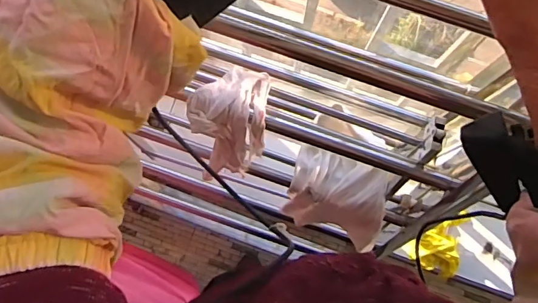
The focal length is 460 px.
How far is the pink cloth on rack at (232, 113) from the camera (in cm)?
57.3
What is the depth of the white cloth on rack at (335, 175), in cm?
66.7
